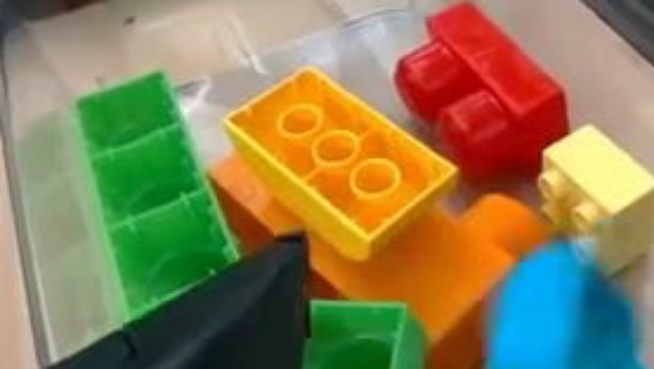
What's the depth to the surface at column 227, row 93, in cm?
32.0 centimetres

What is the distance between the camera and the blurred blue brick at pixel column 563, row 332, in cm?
17.5 centimetres

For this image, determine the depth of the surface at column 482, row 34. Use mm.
262 millimetres

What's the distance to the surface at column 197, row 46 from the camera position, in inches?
13.6 inches

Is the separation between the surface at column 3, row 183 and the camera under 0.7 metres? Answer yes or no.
Yes

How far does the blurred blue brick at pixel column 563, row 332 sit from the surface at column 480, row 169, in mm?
79 millimetres

